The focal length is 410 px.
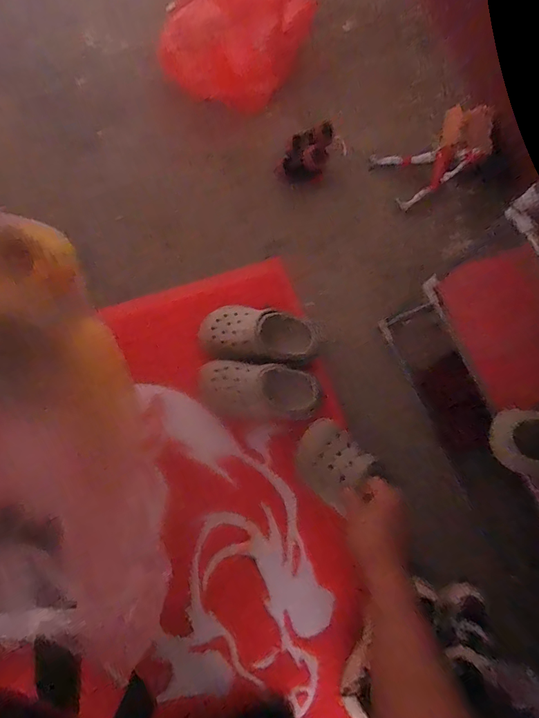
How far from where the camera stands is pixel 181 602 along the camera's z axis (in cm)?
57.6

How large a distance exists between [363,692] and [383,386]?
1.344ft

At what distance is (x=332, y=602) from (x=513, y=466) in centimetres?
31.9

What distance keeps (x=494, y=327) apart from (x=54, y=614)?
21.16 inches

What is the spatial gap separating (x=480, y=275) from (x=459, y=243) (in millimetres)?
266

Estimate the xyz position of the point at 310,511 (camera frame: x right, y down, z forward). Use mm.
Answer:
(61, 226, 609)

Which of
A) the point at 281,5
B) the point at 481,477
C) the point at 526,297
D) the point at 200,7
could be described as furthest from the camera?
the point at 281,5

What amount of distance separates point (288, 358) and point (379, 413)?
0.170 m

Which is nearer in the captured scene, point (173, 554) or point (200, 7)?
point (173, 554)

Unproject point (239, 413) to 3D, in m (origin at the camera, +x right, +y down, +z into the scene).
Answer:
(-0.044, 0.080, 0.608)

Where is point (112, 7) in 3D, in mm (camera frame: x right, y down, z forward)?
(-453, -1018, 1190)

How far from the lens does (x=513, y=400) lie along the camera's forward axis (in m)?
0.518

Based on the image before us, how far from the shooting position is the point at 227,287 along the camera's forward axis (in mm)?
695

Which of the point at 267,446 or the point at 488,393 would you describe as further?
the point at 267,446

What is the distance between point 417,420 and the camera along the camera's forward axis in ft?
2.057

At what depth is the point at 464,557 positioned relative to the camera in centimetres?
56.8

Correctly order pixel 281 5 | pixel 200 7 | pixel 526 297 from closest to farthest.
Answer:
1. pixel 526 297
2. pixel 200 7
3. pixel 281 5

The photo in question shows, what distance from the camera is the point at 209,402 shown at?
607 mm

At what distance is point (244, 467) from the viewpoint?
2.047 feet

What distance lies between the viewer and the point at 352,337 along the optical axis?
2.254 feet

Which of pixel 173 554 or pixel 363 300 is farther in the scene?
pixel 363 300

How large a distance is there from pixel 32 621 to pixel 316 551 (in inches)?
17.71

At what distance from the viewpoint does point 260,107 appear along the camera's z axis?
71.7cm
